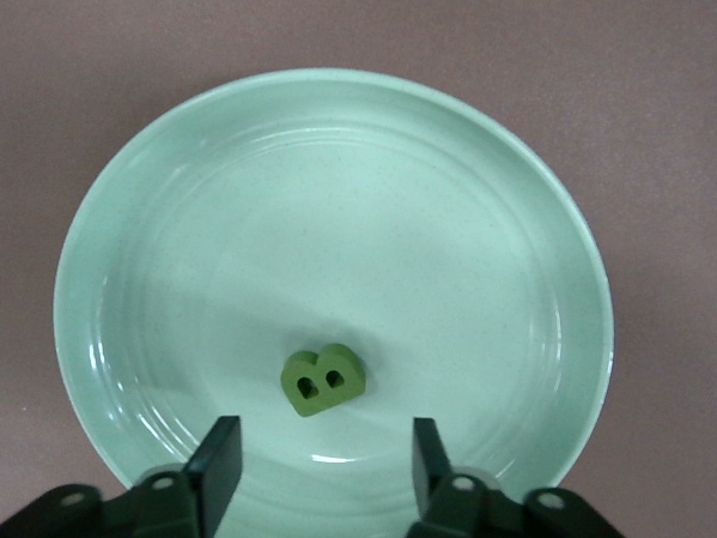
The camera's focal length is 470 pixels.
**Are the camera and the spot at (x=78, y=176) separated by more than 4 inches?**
yes

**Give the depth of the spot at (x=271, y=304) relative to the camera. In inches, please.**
7.2 inches

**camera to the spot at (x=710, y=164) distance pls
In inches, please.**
6.4 inches

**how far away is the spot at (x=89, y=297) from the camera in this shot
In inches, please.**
6.6 inches

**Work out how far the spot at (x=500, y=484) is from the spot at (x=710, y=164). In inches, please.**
5.6 inches

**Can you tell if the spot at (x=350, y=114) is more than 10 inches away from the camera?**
no

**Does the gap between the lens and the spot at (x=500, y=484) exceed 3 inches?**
yes

